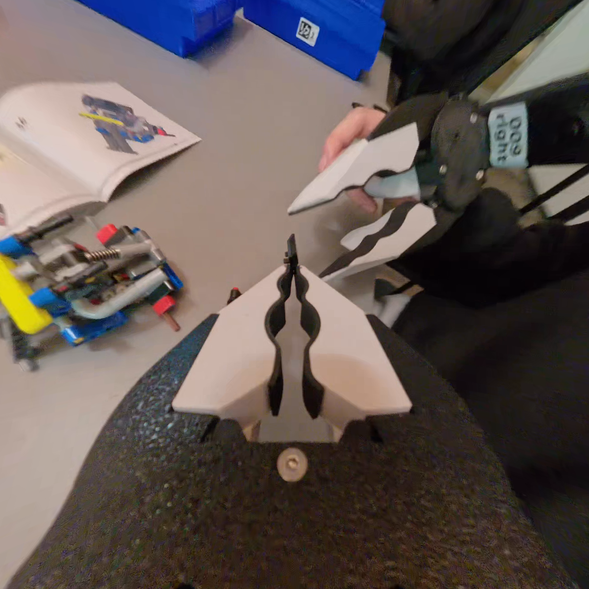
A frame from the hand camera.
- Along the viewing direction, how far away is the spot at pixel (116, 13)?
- I'd say 30.3 centimeters.
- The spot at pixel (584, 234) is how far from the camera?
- The depth is 23.9 centimeters.
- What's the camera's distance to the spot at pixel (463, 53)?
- Maybe 67.7 centimeters.
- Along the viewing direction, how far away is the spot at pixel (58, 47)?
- About 26.1 centimeters.
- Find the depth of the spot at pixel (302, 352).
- The spot at pixel (302, 352) sits about 20.8 centimeters away.
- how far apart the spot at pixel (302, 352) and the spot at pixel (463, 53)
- Best guess: 96.3 centimeters.
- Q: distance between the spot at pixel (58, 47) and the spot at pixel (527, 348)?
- About 52.7 centimeters, straight-line.
